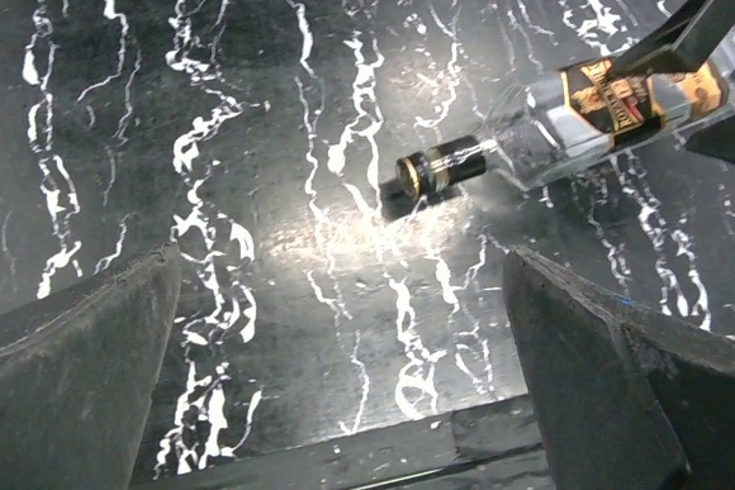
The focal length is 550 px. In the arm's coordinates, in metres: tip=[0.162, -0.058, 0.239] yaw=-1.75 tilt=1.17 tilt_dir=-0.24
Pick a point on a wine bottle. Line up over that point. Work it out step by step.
Wine bottle: pixel (565, 119)
Going straight down, the gripper lands at: (294, 315)
Offset right in the picture: about 0.167 m
Offset up in the picture: about 0.119 m
Picture right, in the arm's axes = (cos(yaw), sin(yaw)) = (cos(-1.75), sin(-1.75)) = (-0.178, -0.984)
Picture up, in the arm's axes = (-sin(yaw), cos(yaw)) = (0.984, -0.178)
Move = offset right * picture right + offset up * picture up = 0.167 * (-0.178, -0.984) + 0.119 * (0.984, -0.178) = (0.087, -0.186) m
New position = tip + move = (0.162, -0.058) + (0.087, -0.186) = (0.249, -0.244) m
Distance to move = sqrt(0.087^2 + (-0.186)^2) = 0.205 m
Lined up before moving (within 0.02 m)? 0.205 >= 0.02, so no
